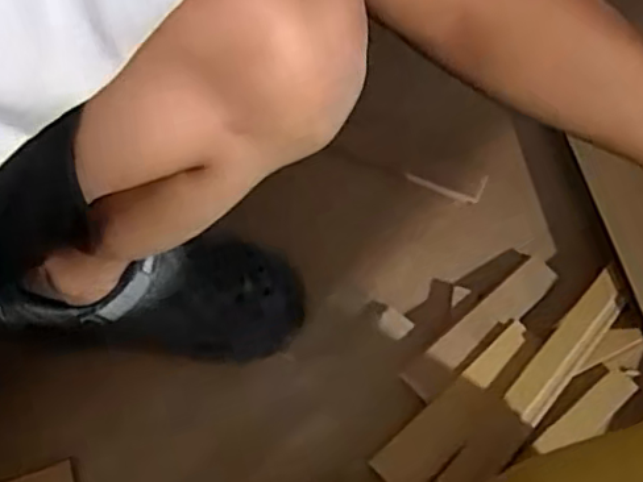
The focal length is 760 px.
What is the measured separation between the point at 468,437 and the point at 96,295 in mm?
348

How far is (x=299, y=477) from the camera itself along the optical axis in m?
0.690

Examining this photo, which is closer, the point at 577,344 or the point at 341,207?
the point at 577,344

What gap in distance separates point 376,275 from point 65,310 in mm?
303

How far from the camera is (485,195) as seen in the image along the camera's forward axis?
0.850 meters

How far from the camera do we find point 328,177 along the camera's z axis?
826mm

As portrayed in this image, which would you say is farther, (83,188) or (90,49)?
(83,188)

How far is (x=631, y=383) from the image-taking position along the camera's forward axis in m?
0.739

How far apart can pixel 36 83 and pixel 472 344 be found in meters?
0.532

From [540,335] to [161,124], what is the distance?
49.4 centimetres

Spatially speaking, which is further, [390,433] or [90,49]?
[390,433]

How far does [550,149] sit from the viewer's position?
0.872 m

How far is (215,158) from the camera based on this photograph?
0.384 meters

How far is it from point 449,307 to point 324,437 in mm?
183

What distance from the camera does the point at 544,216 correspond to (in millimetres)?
833

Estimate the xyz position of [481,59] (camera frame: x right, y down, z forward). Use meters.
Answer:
(0.102, -0.116, 0.489)

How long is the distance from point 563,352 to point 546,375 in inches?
1.26

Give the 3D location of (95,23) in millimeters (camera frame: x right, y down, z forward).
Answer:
(-93, -90, 310)

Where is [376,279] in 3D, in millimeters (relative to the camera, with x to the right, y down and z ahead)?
(55, 39, 773)

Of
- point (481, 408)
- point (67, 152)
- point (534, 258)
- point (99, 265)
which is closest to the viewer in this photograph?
point (67, 152)

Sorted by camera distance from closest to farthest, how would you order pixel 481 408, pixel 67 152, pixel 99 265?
1. pixel 67 152
2. pixel 99 265
3. pixel 481 408

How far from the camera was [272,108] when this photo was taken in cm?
35.9

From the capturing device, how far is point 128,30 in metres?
0.318
